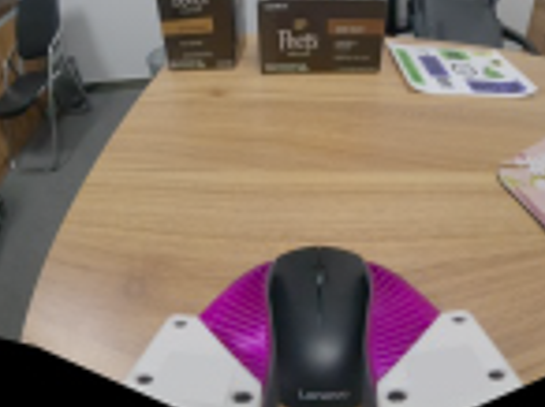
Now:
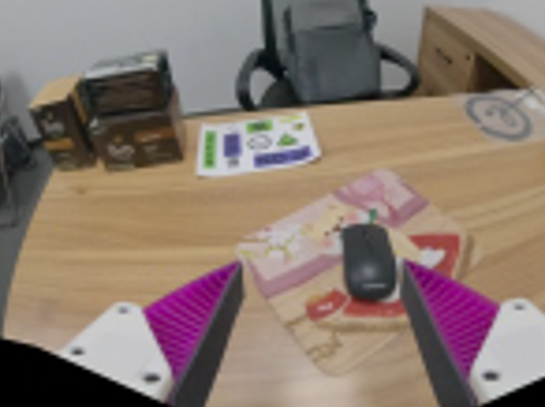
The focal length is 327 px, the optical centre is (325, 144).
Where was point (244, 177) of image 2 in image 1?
[466, 99]
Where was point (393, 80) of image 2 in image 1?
hidden
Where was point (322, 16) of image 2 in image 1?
out of view
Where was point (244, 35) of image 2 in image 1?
out of view
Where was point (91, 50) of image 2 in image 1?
out of view
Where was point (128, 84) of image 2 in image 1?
out of view
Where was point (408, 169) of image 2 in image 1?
out of view
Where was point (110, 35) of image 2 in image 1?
out of view
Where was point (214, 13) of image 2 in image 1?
out of view
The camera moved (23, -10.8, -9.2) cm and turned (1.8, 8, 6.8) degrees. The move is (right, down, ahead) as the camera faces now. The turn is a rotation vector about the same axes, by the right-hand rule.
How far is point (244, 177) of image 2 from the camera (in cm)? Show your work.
Match in image 1: (466, 99)
Lens distortion: too large to triangulate
Depth: about 47.7 cm
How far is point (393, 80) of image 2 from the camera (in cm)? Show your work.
Match in image 1: hidden, so can't triangulate
Depth: about 192.8 cm
